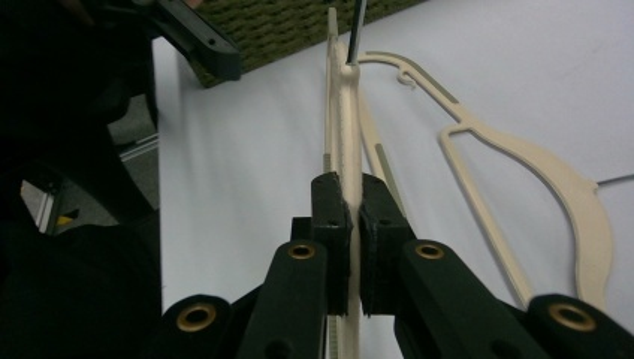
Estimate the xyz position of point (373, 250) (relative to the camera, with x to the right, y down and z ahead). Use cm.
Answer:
(1.4, 1.7, 7.9)

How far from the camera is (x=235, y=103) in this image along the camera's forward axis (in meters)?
0.348

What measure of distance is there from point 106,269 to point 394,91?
325 millimetres

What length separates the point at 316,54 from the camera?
368 millimetres

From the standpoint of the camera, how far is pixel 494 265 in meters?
0.194

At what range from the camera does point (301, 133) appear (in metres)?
0.298

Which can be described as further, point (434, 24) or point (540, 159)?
point (434, 24)

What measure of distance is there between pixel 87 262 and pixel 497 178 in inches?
14.64

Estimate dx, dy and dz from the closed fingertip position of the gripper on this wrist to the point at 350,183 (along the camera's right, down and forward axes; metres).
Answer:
(0.001, -0.005, -0.017)

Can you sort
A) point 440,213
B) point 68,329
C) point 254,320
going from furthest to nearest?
point 68,329 → point 440,213 → point 254,320

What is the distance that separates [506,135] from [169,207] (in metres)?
0.278

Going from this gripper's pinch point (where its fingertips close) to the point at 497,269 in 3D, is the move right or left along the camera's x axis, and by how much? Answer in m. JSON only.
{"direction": "right", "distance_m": 0.098}

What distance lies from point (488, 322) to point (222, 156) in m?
0.281

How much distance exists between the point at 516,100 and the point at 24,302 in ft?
1.351

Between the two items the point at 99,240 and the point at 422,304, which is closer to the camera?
the point at 422,304

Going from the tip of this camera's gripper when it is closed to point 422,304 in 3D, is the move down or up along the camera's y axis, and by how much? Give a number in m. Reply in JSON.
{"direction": "down", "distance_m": 0.017}

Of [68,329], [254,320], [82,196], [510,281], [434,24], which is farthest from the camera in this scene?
[82,196]

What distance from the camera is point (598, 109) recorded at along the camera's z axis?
0.241 m

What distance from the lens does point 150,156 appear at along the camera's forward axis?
54.66 inches

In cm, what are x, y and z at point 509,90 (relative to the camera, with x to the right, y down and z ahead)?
(16.3, -7.5, 27.2)

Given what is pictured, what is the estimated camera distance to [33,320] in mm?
234

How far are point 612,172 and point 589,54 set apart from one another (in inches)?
5.03

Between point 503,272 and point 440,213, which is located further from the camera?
point 440,213

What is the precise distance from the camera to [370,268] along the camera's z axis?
0.263ft

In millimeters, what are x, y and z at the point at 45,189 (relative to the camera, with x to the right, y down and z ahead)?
(-1110, 41, 1322)

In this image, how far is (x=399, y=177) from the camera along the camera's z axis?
0.806ft

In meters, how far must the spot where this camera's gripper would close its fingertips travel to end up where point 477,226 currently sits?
0.139
